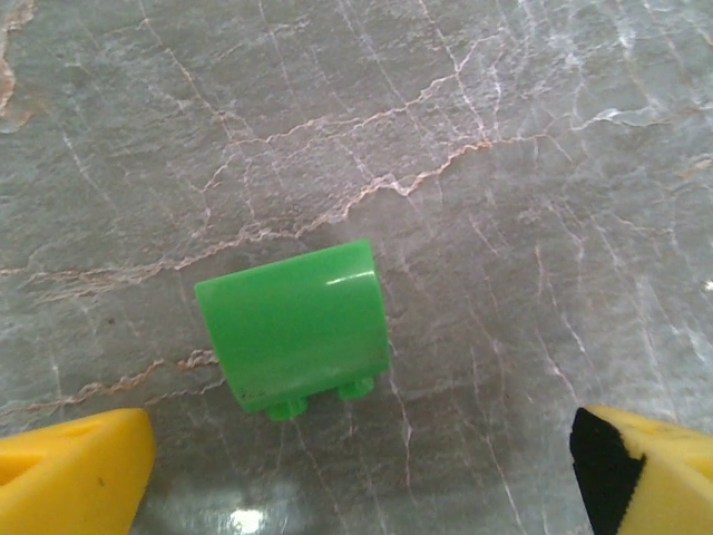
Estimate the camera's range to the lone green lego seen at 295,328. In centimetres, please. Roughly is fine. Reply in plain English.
The lone green lego seen at 295,328 appears at a camera distance of 8 centimetres.
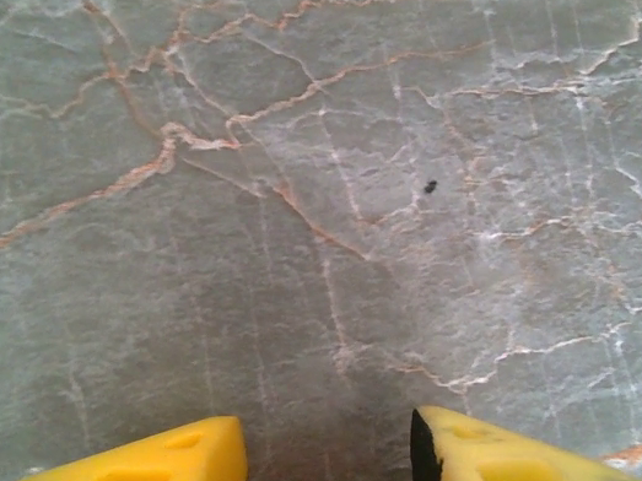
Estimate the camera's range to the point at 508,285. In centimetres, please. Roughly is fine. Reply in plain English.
The point at 508,285 appears at a camera distance of 10 centimetres.
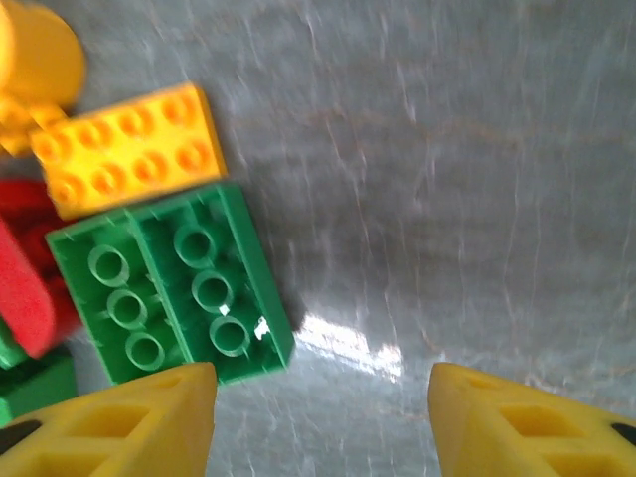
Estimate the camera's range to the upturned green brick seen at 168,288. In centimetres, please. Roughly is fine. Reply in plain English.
The upturned green brick seen at 168,288 appears at a camera distance of 13 centimetres.
